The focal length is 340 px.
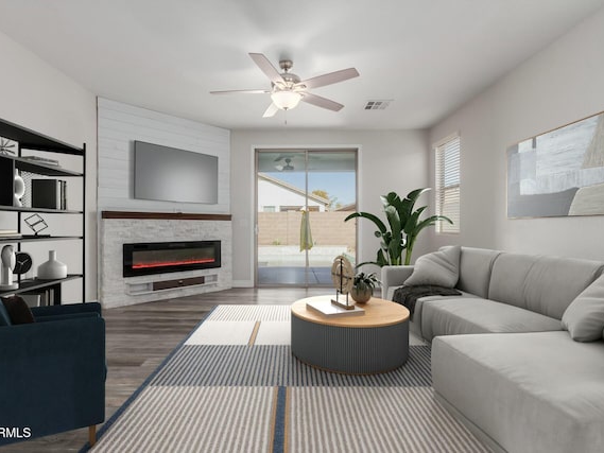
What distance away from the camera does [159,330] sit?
11.0ft

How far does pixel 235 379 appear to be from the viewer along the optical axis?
2.30 meters

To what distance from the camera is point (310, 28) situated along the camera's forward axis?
2.78 m

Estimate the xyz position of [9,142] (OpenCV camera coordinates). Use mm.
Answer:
(-2588, -740, 2961)

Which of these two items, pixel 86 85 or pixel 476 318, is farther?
pixel 86 85

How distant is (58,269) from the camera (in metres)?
2.95

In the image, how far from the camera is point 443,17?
8.70ft

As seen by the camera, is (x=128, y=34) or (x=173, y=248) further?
(x=173, y=248)

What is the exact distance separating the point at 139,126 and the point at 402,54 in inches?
141

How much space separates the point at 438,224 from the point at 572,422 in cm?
451

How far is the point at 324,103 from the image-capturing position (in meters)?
3.42

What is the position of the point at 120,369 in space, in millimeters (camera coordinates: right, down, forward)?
(-1302, 1026, 2420)

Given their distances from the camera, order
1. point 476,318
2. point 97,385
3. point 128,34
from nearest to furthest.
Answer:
1. point 97,385
2. point 476,318
3. point 128,34

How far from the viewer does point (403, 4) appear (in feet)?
8.22

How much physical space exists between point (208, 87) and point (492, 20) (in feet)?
9.42

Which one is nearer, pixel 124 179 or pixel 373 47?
pixel 373 47

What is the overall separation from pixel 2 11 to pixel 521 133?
15.2 ft

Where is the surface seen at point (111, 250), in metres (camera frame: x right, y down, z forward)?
(-2.48, 0.32, 4.40)

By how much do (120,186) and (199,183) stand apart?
45.0 inches

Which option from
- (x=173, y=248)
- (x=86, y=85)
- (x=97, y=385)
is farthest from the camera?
(x=173, y=248)

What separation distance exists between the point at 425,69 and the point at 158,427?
379cm

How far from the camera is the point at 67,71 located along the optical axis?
3611 millimetres

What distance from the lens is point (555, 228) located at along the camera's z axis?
3046mm
